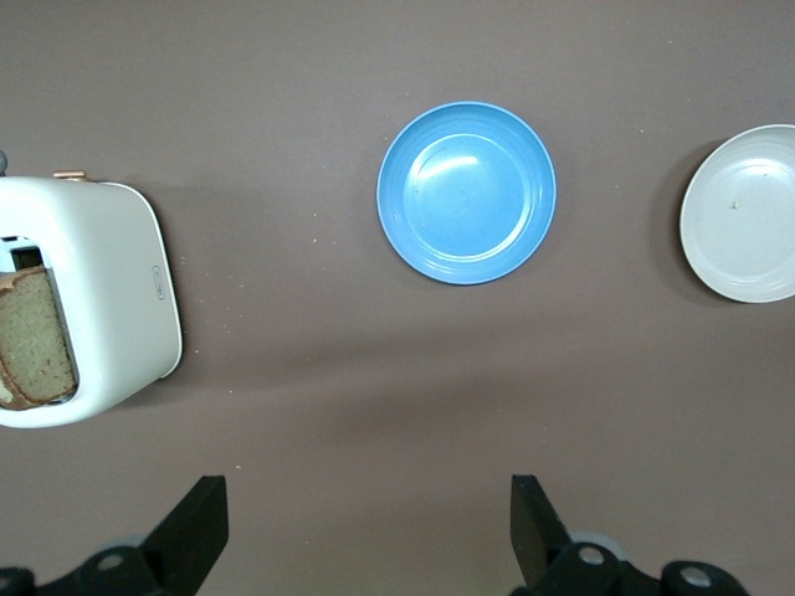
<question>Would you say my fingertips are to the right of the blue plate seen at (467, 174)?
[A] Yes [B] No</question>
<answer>B</answer>
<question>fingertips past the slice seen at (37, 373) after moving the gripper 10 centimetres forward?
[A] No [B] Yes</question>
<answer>A</answer>
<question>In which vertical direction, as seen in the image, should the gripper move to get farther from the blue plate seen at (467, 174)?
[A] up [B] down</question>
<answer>B</answer>
